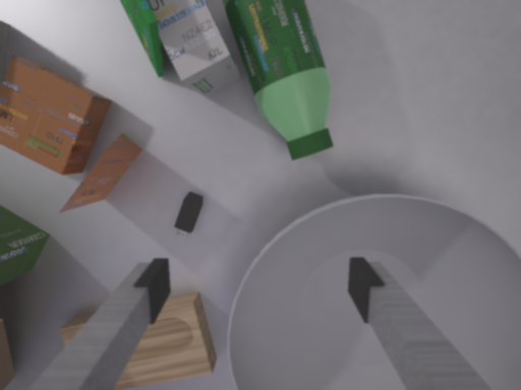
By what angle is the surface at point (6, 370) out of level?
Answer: roughly 90°
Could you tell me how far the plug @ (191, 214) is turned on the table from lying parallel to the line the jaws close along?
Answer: roughly 68°
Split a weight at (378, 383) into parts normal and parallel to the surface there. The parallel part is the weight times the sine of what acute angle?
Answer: roughly 27°
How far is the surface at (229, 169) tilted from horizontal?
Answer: roughly 0°
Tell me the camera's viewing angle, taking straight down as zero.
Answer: roughly 9°
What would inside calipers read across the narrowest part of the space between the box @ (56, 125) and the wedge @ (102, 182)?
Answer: roughly 0.6 centimetres
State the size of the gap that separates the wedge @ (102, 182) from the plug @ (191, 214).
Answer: roughly 5.0 centimetres
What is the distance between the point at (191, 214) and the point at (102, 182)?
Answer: roughly 6.8 centimetres
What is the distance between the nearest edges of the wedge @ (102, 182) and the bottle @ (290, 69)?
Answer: roughly 9.7 centimetres
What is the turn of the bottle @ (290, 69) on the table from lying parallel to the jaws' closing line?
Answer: roughly 71°
